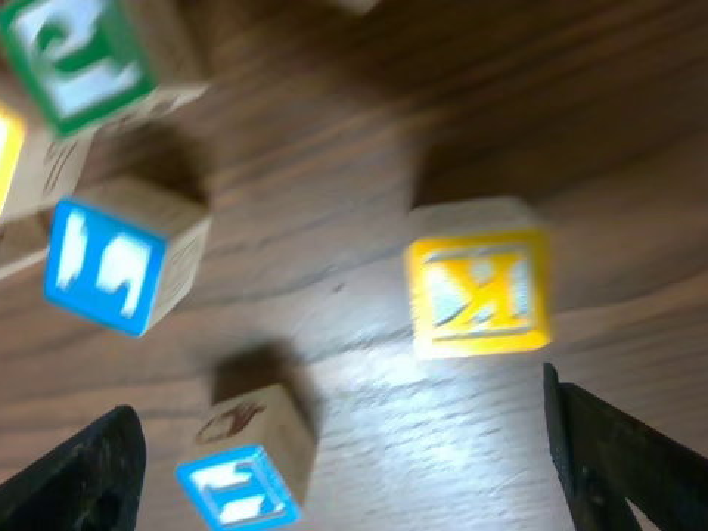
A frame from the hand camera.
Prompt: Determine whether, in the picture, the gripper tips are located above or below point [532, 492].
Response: In the picture, the gripper tips are above point [532, 492].

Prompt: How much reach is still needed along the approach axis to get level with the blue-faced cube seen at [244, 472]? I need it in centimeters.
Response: That'd be 2.9 cm.

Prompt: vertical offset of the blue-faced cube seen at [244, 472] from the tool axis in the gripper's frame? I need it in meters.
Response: Shift 0.042 m down.

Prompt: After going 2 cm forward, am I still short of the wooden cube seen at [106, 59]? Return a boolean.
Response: true

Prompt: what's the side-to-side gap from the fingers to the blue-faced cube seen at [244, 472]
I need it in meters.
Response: Approximately 0.026 m to the left.

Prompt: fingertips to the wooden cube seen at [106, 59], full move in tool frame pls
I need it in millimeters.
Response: It's 50 mm to the left, 68 mm up and 41 mm forward in the gripper's frame.

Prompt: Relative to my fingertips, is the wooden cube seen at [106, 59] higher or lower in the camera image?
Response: The wooden cube seen at [106, 59] is higher in the camera image.

